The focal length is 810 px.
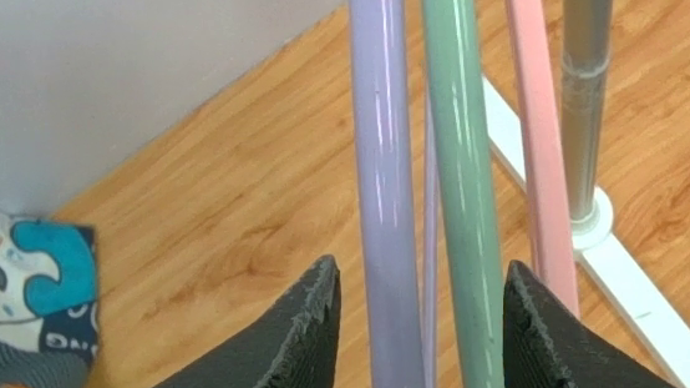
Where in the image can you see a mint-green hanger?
(458, 189)

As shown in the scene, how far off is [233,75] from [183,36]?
0.080 meters

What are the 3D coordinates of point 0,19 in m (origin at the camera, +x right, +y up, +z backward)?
(-0.218, 0.112, -0.536)

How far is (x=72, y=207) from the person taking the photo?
0.705 meters

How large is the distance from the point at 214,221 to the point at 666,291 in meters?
0.360

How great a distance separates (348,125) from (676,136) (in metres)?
0.272

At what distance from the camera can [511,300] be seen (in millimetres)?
127

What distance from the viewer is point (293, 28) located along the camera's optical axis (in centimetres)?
72.1

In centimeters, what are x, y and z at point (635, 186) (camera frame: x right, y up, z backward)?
(23.1, 0.6, -62.1)

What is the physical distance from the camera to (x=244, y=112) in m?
0.712

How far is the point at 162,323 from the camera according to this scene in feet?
2.127

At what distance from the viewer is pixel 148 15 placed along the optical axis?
610 millimetres

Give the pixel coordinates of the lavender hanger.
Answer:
(384, 189)

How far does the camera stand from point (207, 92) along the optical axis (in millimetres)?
716

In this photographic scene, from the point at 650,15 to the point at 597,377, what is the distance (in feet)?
2.165

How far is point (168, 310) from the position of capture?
65.2 cm
